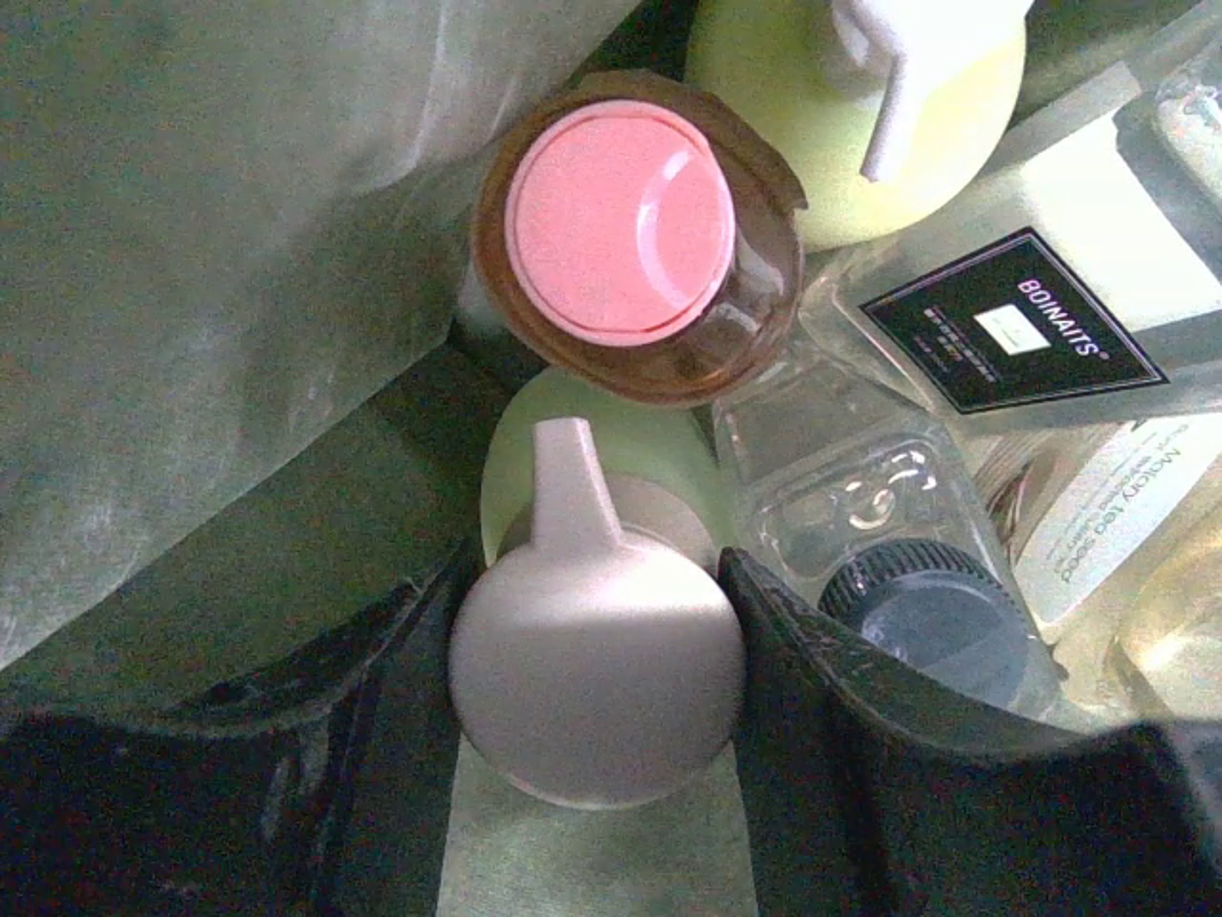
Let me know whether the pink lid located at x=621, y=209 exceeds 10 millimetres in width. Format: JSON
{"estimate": true}
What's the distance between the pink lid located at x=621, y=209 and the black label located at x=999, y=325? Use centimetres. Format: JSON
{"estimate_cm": 14.5}
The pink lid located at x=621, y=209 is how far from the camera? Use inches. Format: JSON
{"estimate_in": 3.6}
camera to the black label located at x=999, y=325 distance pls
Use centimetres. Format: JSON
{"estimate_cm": 19.6}
